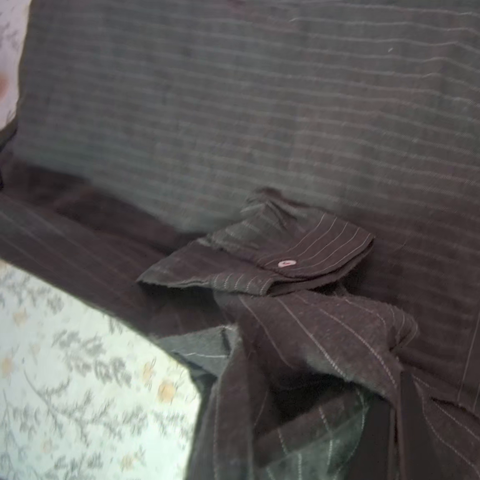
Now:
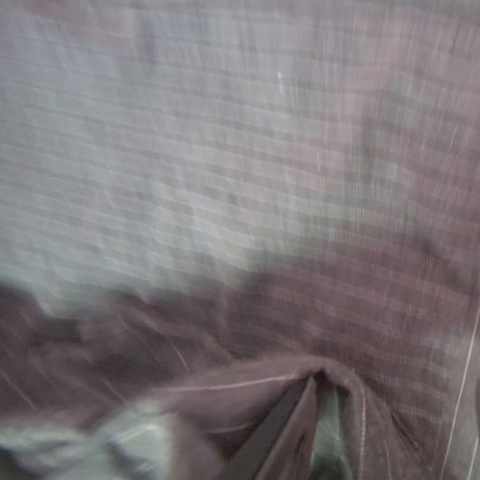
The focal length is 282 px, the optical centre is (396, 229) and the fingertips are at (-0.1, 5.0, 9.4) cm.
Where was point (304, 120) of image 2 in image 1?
[402, 73]
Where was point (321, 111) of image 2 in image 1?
[413, 67]
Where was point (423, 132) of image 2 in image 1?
[476, 78]
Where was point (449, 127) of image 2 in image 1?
out of view
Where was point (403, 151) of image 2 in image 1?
[463, 89]
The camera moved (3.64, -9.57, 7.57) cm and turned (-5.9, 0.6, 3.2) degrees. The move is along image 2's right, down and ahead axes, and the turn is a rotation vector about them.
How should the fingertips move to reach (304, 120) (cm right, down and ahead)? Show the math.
Same point in image 1: (402, 73)
Lens distortion: small, but non-square pixels can throw off triangulation
Depth by eye ≈ 11.1 cm
Right of the camera ≈ -3.6 cm
Down from the camera ≈ -4.0 cm
From the fingertips = (right, down, depth) - fingertips = (-3.6, -4.0, 11.1) - (-0.1, 5.0, 9.4) = (-3.5, -9.0, 1.7) cm
Is that point where the fingertips would close? no
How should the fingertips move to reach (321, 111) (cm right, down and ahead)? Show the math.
Same point in image 1: (413, 67)
Lens distortion: small, but non-square pixels can throw off triangulation
Depth by eye ≈ 11.0 cm
Right of the camera ≈ -2.9 cm
Down from the camera ≈ -4.3 cm
From the fingertips = (right, down, depth) - fingertips = (-2.9, -4.3, 11.0) - (-0.1, 5.0, 9.4) = (-2.8, -9.3, 1.6) cm
Is that point where the fingertips would close? no
